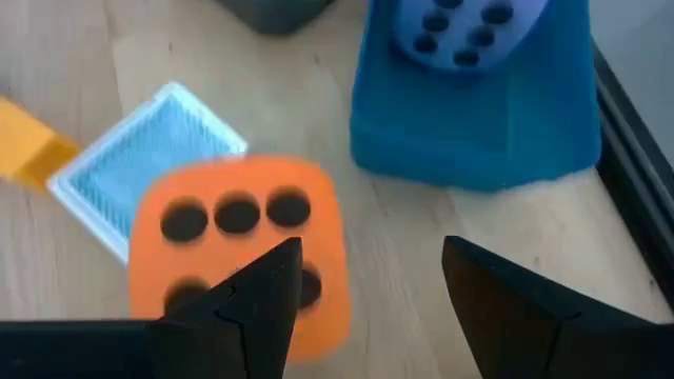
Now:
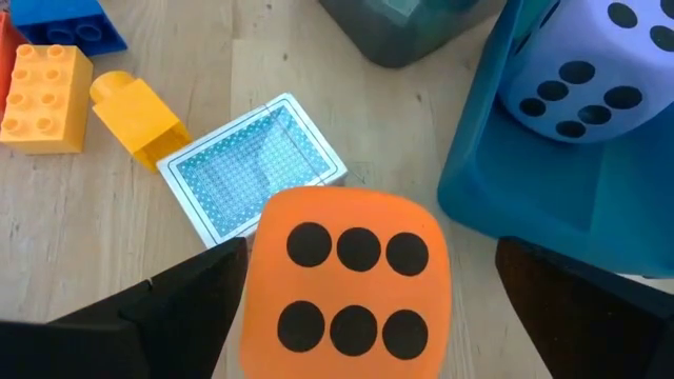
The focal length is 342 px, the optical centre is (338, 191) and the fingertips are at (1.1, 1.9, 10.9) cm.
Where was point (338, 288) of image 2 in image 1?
[220, 254]
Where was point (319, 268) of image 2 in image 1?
[198, 241]
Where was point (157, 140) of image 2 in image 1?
[37, 159]
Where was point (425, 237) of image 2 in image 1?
[307, 186]
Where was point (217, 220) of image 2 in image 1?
[122, 225]
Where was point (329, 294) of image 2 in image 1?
[211, 262]
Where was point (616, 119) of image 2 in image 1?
[500, 36]
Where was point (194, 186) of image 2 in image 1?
[91, 197]
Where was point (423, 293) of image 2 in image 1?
[311, 239]
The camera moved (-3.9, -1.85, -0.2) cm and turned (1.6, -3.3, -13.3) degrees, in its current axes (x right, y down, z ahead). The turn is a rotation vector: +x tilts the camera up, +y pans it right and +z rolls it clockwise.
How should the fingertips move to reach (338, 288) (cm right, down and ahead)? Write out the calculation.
In image 1: (220, 254)
Lens distortion: small
Without the rotation = (220, 254) rotated by (-1.6, 3.3, 13.3) degrees = (229, 236)
Shift in x = 229 − 338 = -109 px
Pixels from centre = 229 − 338 = -109 px
Depth = (focal length × move right − pixels from centre × move ahead) / shift = (342 × (-3.9) − (-109) × (-0.2)) / (-109) = (-1333.8 − 21.8) / (-109) = -1355.6 / (-109) = 12.4 cm
Right of the camera = (x − centre x) × depth / focal length = (338 − 338) × 12.4 / 342 = 0.0 cm
Down from the camera = (y − centre y) × depth / focal length = (288 − 191) × 12.4 / 342 = 3.5 cm
From the fingertips = (right, down, depth) − fingertips = (0.0, 3.5, 12.4) − (1.1, 1.9, 10.9) = (-1.1, 1.6, 1.5) cm
Is that point where the fingertips would close? no
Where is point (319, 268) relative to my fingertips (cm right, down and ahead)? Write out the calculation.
In image 1: (198, 241)
Lens distortion: small
Without the rotation = (198, 241) rotated by (-1.6, 3.3, 13.3) degrees = (211, 219)
Shift in x = 211 − 319 = -108 px
Pixels from centre = 211 − 338 = -127 px
Depth = (focal length × move right − pixels from centre × move ahead) / shift = (342 × (-3.9) − (-127) × (-0.2)) / (-108) = (-1333.8 − 25.4) / (-108) = -1359.2 / (-108) = 12.6 cm
Right of the camera = (x − centre x) × depth / focal length = (319 − 338) × 12.6 / 342 = -0.7 cm
Down from the camera = (y − centre y) × depth / focal length = (268 − 191) × 12.6 / 342 = 2.8 cm
From the fingertips = (right, down, depth) − fingertips = (-0.7, 2.8, 12.6) − (1.1, 1.9, 10.9) = (-1.8, 0.9, 1.7) cm
Is that point where the fingertips would close? maybe
